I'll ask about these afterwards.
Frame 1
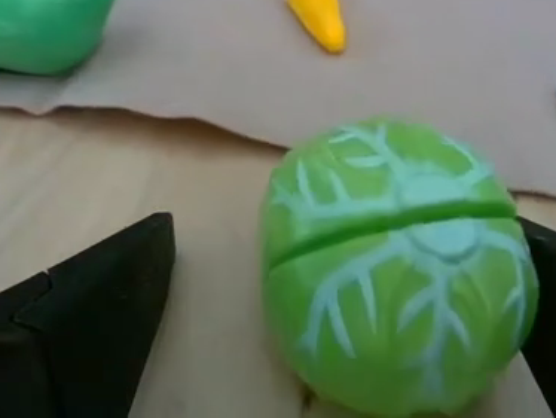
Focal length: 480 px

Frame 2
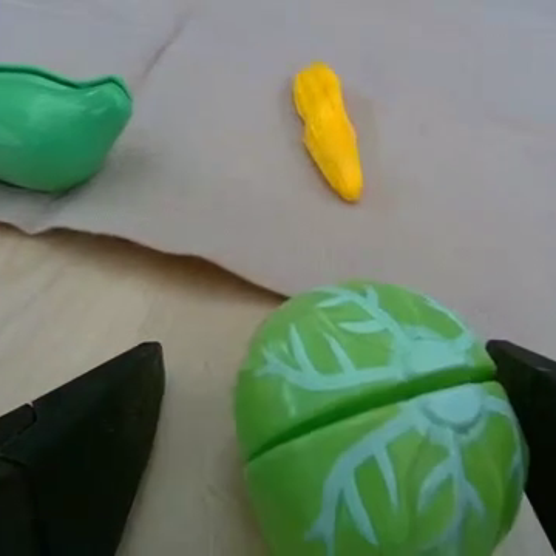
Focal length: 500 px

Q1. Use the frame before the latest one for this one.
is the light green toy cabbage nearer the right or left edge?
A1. right

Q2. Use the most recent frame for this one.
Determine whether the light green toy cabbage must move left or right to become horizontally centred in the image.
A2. left

